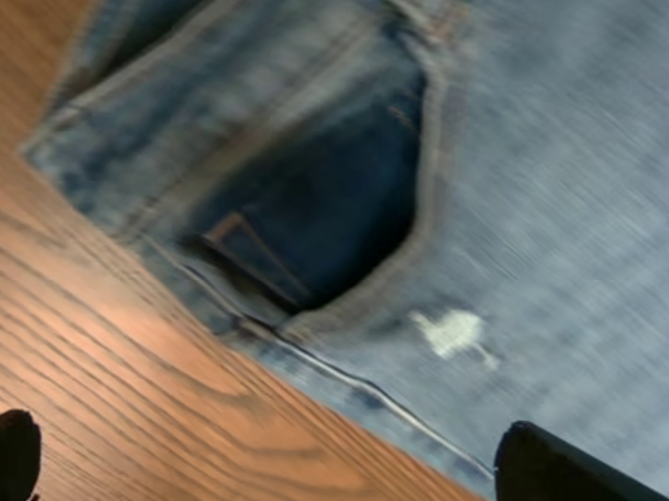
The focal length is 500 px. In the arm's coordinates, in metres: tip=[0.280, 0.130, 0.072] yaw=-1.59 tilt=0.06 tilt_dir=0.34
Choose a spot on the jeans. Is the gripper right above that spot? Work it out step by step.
Jeans: pixel (427, 173)
Where the gripper would land: (274, 268)
Error right in the image: about 0.047 m
Error up in the image: about 0.033 m
Image right, in the arm's axes = (cos(yaw), sin(yaw)) = (cos(-1.59), sin(-1.59)) = (-0.019, -1.000)
Image up, in the arm's axes = (-sin(yaw), cos(yaw)) = (1.000, -0.019)
Move = error right * image right + error up * image up = 0.047 * (-0.019, -1.000) + 0.033 * (1.000, -0.019) = (0.032, -0.048) m
Target = tip + move = (0.280, 0.130) + (0.032, -0.048) = (0.312, 0.082) m
Distance to move = sqrt(0.032^2 + (-0.048)^2) = 0.058 m
Lined up (within 0.02 m)? 0.058 >= 0.02, so no
